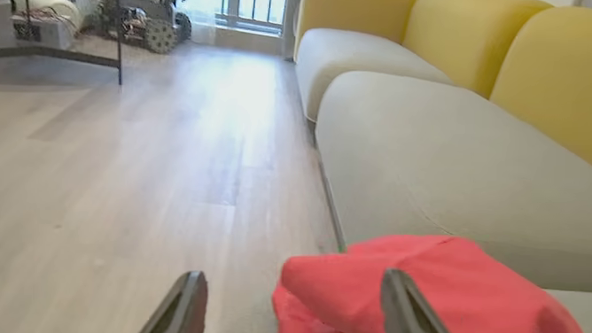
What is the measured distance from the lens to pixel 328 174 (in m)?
1.254

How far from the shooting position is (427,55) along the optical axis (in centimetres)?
222.5

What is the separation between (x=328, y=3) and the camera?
8.800ft

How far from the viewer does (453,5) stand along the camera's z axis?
2.055 meters

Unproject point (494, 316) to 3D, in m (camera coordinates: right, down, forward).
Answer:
(0.097, 0.074, 0.210)

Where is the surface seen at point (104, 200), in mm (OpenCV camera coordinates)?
(-530, 96, 1201)

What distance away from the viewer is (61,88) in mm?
2006

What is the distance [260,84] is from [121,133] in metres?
1.115

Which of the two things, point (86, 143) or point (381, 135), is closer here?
point (381, 135)

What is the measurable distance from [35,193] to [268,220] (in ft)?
2.097

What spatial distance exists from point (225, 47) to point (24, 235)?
8.931 ft

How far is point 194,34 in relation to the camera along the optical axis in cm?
352.4

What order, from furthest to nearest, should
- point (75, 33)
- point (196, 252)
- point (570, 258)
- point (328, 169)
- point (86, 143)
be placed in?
point (75, 33), point (86, 143), point (328, 169), point (196, 252), point (570, 258)

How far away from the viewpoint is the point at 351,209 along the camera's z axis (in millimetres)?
946

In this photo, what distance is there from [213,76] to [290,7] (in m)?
1.160

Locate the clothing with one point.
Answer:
[477, 320]

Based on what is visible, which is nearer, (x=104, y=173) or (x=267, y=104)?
(x=104, y=173)

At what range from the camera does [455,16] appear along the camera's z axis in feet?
6.539
